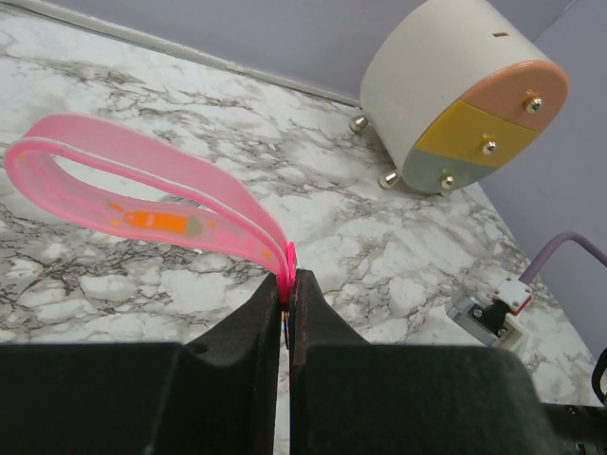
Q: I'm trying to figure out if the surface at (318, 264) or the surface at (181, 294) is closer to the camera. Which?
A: surface at (181, 294)
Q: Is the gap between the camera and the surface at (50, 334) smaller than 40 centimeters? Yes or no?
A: Yes
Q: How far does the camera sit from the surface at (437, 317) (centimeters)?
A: 47.0
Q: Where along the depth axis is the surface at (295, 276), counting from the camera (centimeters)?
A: 13.3
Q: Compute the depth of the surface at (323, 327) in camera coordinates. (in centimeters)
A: 8.7
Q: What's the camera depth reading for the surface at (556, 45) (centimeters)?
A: 70.9
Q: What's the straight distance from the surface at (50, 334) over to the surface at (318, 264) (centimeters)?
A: 25.1
